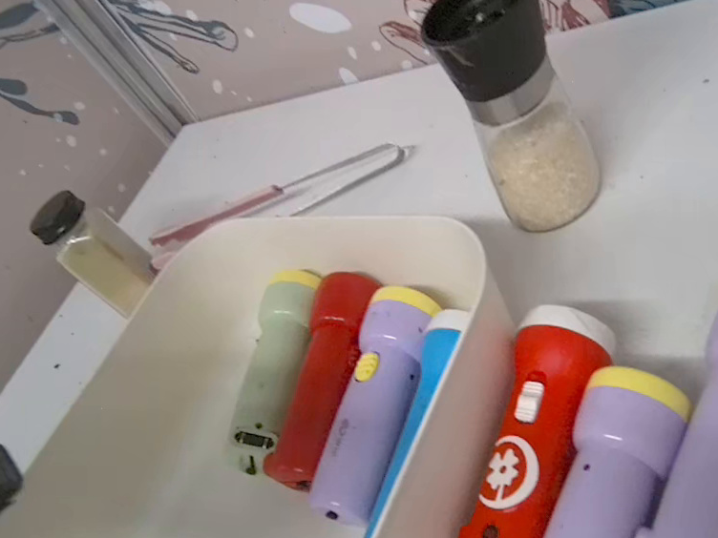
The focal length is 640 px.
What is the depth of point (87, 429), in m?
0.389
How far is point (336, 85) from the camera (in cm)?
69.0
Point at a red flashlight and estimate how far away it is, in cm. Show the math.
Pixel: (348, 288)
Opposite edges: (288, 484), (353, 273)
Span in pixels = sqrt((353 - 288)^2 + (484 - 273)^2) = 221 px
Real span ≈ 12.2 cm
Distance = focal length * real span / span in pixels = 640 * 12.2 / 221 = 35.3 cm
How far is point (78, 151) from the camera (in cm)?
72.6
